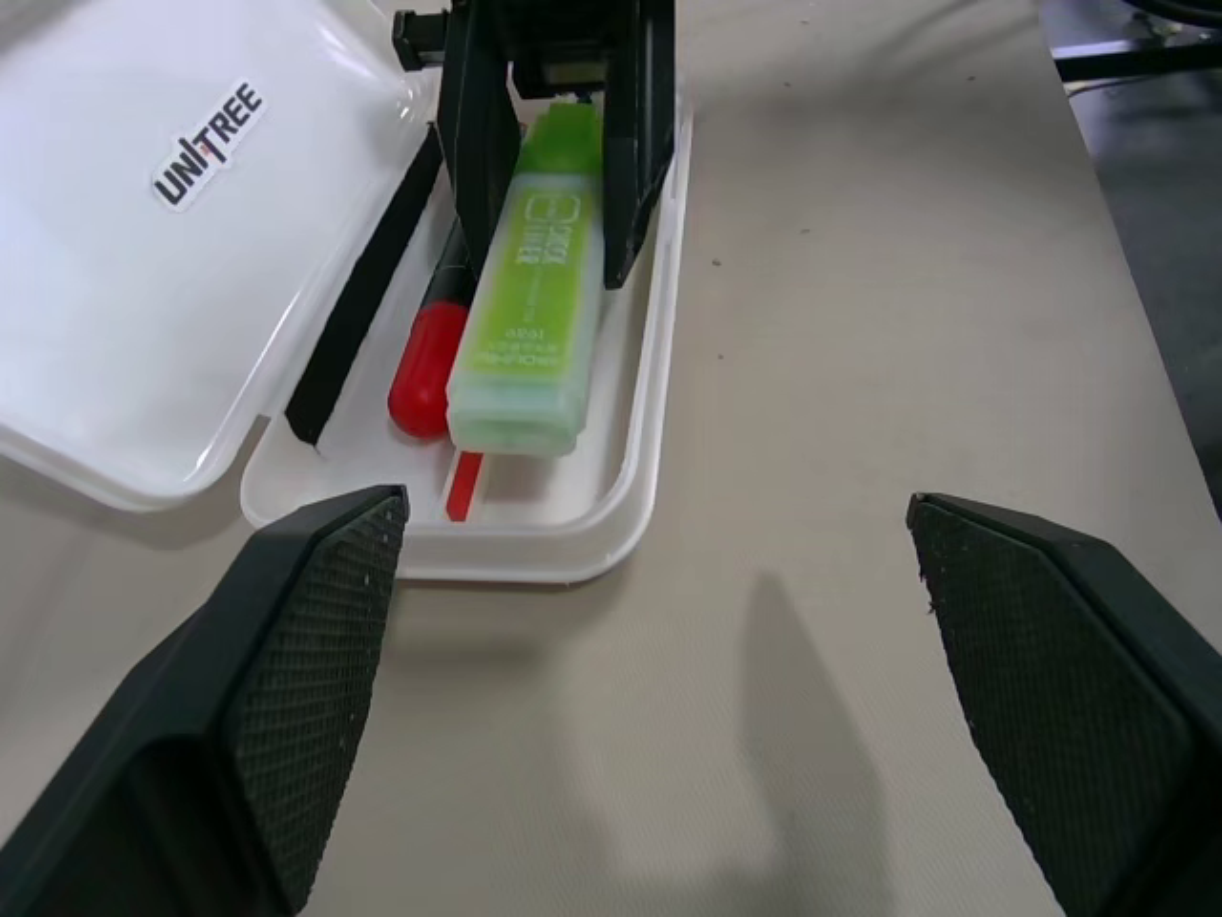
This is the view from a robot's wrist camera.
**Question:** Give me the width of the green marker @ (527, 316), please. (Unit: mm) Just the number.
**Answer:** 25

**Question:** Where along the depth axis is the red marker @ (428, 360), counting from the camera? (Unit: mm) Just the number.
**Answer:** 169

**Question:** Straight-line distance, the green marker @ (527, 316) to the red marker @ (428, 360)? (Unit: mm) Just the number.
**Answer:** 33

